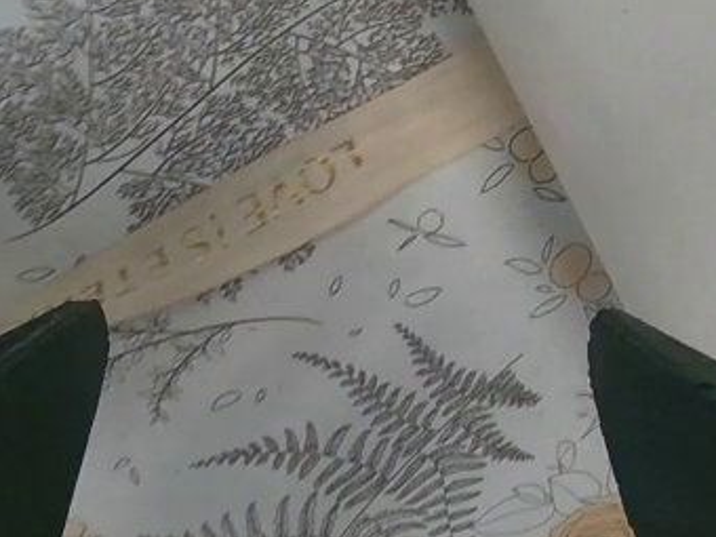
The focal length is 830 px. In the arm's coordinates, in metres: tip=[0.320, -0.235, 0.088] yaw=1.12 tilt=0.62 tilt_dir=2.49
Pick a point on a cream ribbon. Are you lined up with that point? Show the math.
Cream ribbon: pixel (329, 175)
Where the gripper would land if it went straight down: (313, 230)
Gap right in the picture ≈ 0.004 m
Gap up in the picture ≈ 0.014 m
Picture right, in the arm's axes = (cos(yaw), sin(yaw)) = (cos(1.12), sin(1.12)) = (0.436, 0.900)
Picture up, in the arm's axes = (-sin(yaw), cos(yaw)) = (-0.900, 0.436)
Move = gap right * picture right + gap up * picture up = 0.004 * (0.436, 0.900) + 0.014 * (-0.900, 0.436) = (-0.011, 0.010) m
Goal = tip + move = (0.320, -0.235) + (-0.011, 0.010) = (0.309, -0.225) m
Distance to move = sqrt((-0.011)^2 + 0.010^2) = 0.015 m
Lined up (within 0.02 m)? 0.015 < 0.02, so yes
